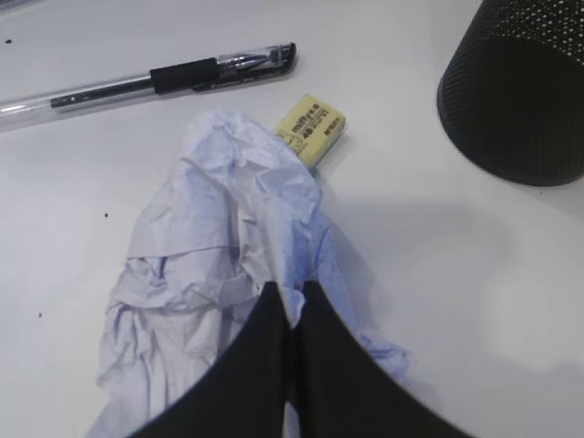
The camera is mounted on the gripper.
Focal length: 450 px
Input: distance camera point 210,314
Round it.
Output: 6 in.
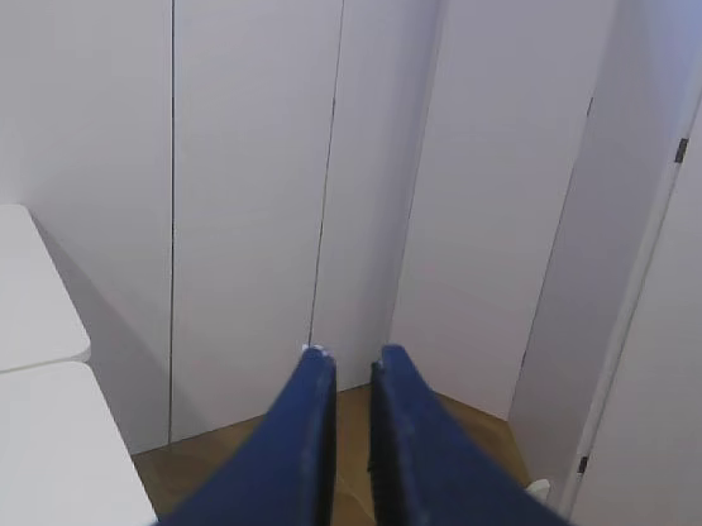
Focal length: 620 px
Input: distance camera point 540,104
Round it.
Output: 56 in.
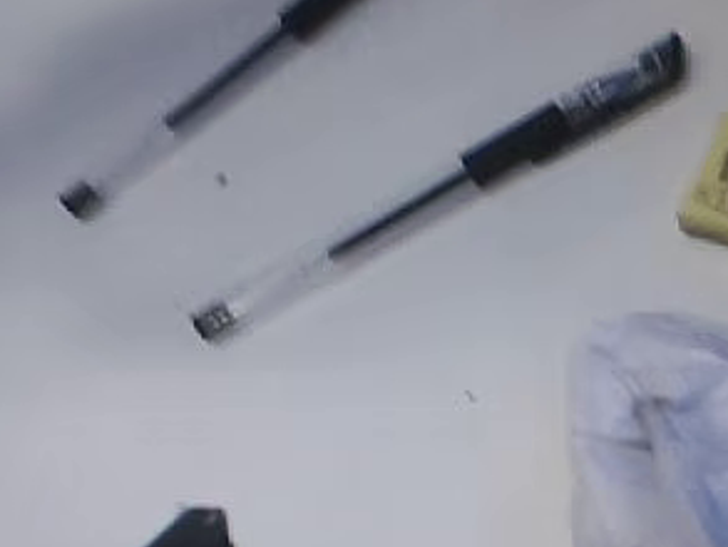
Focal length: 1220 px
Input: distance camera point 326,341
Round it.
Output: 13 in.
